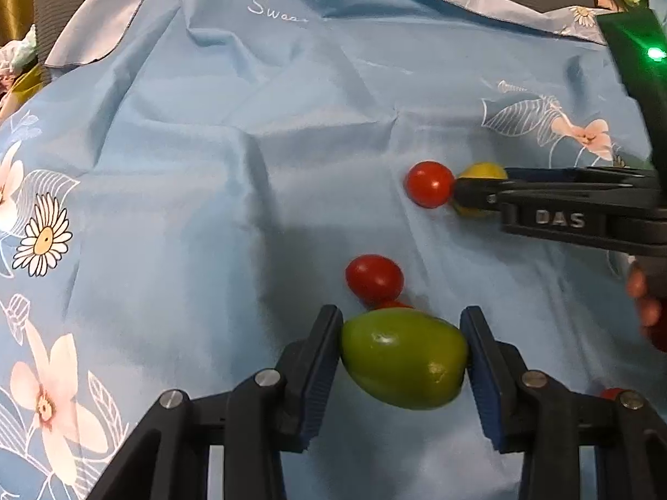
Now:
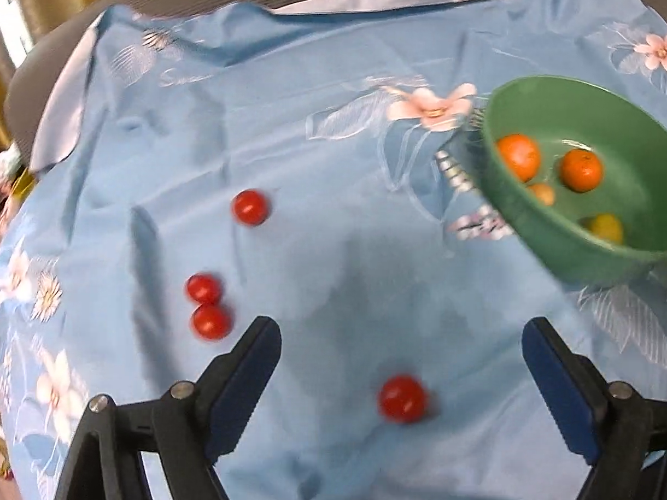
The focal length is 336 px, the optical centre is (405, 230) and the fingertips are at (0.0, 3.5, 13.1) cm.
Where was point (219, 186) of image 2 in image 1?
[375, 145]
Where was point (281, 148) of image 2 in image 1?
[448, 125]
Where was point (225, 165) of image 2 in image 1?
[393, 121]
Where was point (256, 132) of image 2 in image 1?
[407, 96]
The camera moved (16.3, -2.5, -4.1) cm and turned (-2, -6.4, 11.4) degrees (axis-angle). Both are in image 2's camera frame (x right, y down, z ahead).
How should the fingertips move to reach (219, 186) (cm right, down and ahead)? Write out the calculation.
Same point in image 1: (375, 145)
Lens distortion: too large to triangulate
Depth by eye ≈ 27.1 cm
Right of the camera ≈ -17.0 cm
Down from the camera ≈ -4.0 cm
From the fingertips = (right, down, depth) − fingertips = (-17.0, -4.0, 27.1) − (0.0, 3.5, 13.1) = (-17.0, -7.5, 14.0) cm
Between the fingers? no
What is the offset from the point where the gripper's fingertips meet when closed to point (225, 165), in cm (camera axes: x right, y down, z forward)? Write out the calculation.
Same point in image 1: (393, 121)
Lens distortion: too large to triangulate
Depth by eye ≈ 26.9 cm
Right of the camera ≈ -16.3 cm
Down from the camera ≈ -5.8 cm
From the fingertips = (right, down, depth) − fingertips = (-16.3, -5.8, 26.9) − (0.0, 3.5, 13.1) = (-16.3, -9.3, 13.8) cm
Between the fingers? no
